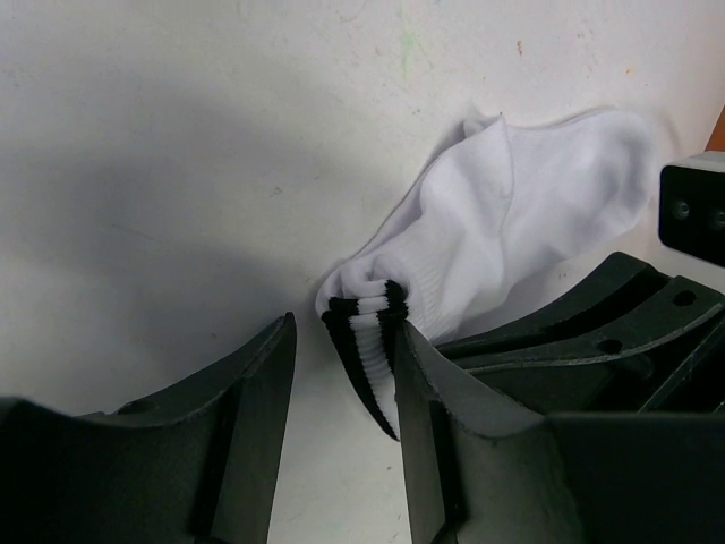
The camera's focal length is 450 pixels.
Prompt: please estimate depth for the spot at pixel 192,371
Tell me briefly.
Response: 13.6 centimeters, roughly.

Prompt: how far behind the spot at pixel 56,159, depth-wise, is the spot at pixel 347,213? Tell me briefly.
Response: The gap is 5.6 centimeters.

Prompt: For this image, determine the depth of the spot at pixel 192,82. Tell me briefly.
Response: Roughly 11.0 centimeters from the viewpoint.

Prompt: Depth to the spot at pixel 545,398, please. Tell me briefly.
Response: 16.5 centimeters from the camera.

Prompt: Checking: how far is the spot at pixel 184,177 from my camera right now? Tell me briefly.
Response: Around 11.7 centimeters.

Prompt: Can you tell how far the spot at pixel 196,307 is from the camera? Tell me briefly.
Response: I'd say 13.0 centimeters.

